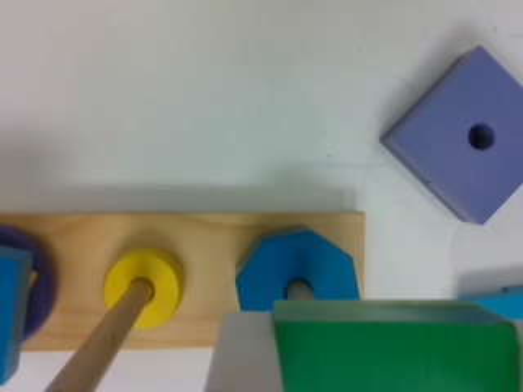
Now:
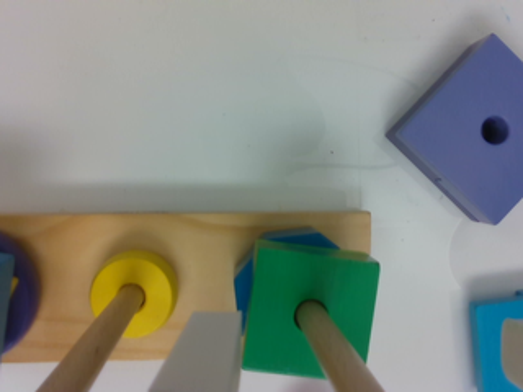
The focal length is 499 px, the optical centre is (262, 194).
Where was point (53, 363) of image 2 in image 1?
[68, 352]
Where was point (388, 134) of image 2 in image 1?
[381, 139]
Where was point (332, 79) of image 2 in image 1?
[329, 87]
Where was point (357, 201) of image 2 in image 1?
[352, 202]
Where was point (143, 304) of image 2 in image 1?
[152, 297]
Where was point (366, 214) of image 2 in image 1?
[360, 214]
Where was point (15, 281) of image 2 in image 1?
[34, 275]
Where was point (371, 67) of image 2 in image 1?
[366, 76]
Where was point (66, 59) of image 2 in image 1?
[80, 69]
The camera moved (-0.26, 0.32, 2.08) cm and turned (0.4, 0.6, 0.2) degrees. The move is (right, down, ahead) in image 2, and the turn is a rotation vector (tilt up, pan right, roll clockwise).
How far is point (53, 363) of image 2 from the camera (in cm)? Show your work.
Same point in image 1: (68, 352)
Lens distortion: small
Without the rotation = (68, 352) rotated by (-0.4, -0.6, -0.2) degrees = (62, 357)
Shift in x = 62 - 53 = 9 px, too small to triangulate
Depth ≈ 30.9 cm
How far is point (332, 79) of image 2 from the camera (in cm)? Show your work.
Same point in image 1: (329, 87)
Lens distortion: small
Without the rotation = (329, 87) rotated by (-0.4, -0.6, -0.2) degrees = (323, 91)
Shift in y = 91 - 79 = 12 px
Pixels from centre = 91 - 194 = -103 px
Depth = (focal length * move down - pixels from centre * move ahead) / shift = (499 * 0.32 - (-103) * 2.08) / 12 = (159.68 - (-214.24)) / 12 = 373.92 / 12 = 31.2 cm
